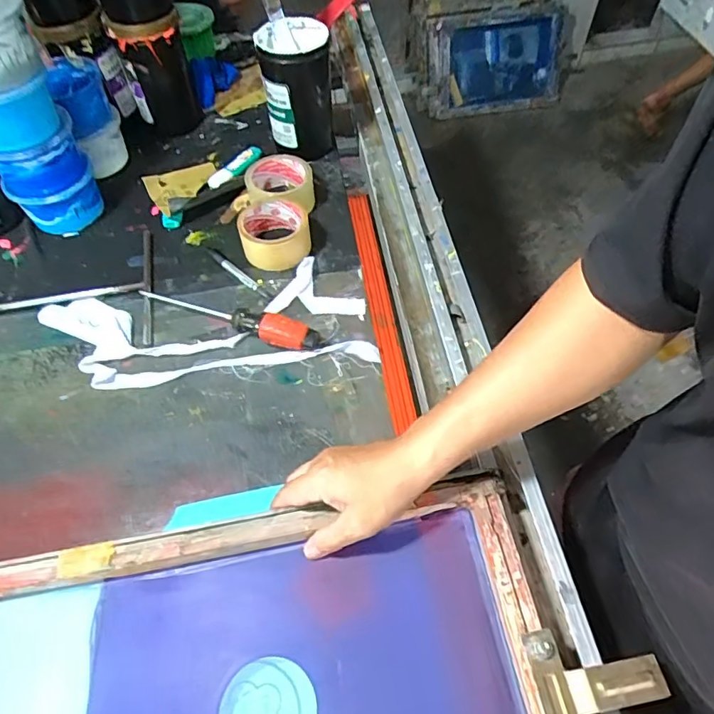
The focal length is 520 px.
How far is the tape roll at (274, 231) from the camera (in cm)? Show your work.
Edges: (238, 235), (310, 235)
True span across the line of sight ≈ 9.6 cm
Span in the image = 310 − 238 = 72 px
Depth = focal length × true span ÷ span in the image = 520 × 9.6 ÷ 72 = 69.3 cm
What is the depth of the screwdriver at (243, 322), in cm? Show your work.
Edges: (147, 291), (307, 349)
True span across the line of sight ≈ 20.4 cm
Span in the image = √((307 − 147)² + (349 − 291)²) = 170 px
Depth = focal length × true span ÷ span in the image = 520 × 20.4 ÷ 170 = 62.4 cm
